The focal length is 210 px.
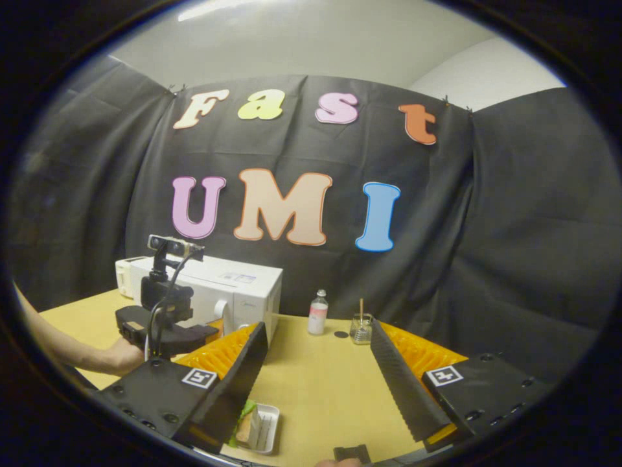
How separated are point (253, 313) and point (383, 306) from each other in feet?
2.007

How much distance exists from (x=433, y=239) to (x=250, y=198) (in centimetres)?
79.9

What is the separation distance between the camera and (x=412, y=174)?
2.553ft

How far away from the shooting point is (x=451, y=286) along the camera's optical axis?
2.404ft

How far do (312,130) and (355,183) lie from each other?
1.059ft

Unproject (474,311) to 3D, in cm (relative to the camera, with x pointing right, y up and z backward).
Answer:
(63.2, -34.2, -56.4)

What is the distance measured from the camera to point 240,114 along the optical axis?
0.796 meters

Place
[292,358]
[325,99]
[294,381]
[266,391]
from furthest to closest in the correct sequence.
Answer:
[325,99] > [292,358] > [294,381] > [266,391]

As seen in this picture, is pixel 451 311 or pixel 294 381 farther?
pixel 451 311

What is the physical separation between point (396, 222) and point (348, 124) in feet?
1.725

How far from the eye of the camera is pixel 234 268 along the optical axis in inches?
25.03

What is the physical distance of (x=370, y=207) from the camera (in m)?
0.791

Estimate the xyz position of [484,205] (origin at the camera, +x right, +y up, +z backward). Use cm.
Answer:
(72.5, 13.9, -63.7)

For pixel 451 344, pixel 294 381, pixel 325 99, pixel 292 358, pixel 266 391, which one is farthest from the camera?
pixel 325 99

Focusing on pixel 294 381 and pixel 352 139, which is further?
pixel 352 139

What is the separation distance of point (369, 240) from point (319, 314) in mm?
376

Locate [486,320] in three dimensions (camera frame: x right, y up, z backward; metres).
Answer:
(0.642, -0.361, -0.487)

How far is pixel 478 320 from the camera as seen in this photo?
52.7 cm

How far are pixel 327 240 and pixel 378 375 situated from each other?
577 mm

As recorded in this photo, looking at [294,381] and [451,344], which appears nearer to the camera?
[294,381]

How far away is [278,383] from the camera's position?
15.23 inches

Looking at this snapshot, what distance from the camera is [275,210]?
80.0 cm

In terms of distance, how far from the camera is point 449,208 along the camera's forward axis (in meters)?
0.766
